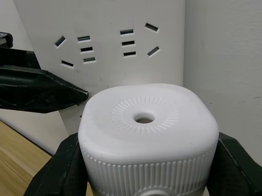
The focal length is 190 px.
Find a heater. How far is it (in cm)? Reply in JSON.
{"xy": [146, 144], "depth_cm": 6.5}
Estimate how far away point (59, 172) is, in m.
0.06
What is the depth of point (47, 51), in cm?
10.5
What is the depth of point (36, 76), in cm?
10.8
